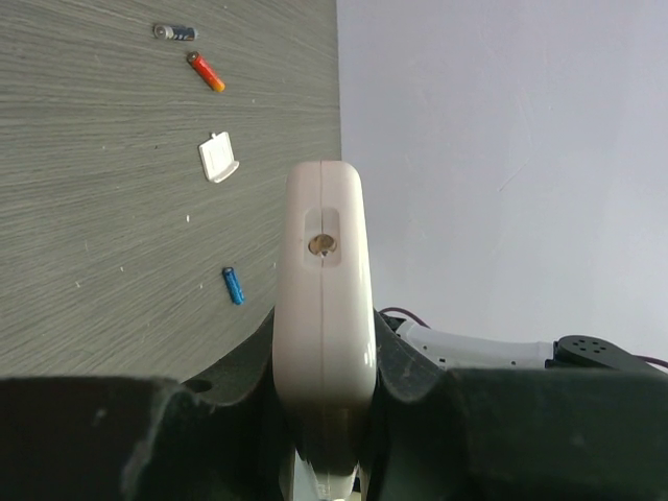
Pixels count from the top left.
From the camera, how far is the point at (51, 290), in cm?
Approximately 22.1 cm.
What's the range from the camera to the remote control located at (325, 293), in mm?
Approximately 71 mm.
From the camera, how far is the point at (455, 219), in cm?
Approximately 83.3 cm.
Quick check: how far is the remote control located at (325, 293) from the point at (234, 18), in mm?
Approximately 412 mm.
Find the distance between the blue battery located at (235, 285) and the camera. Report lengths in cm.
Approximately 40.3 cm.
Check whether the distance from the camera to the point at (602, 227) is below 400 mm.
No.
